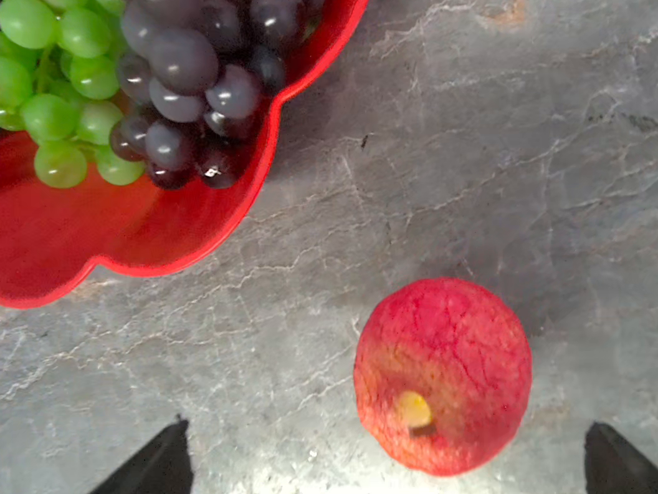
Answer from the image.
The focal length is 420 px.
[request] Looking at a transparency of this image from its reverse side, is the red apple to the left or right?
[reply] Left.
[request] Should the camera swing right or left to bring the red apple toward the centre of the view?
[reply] Right.
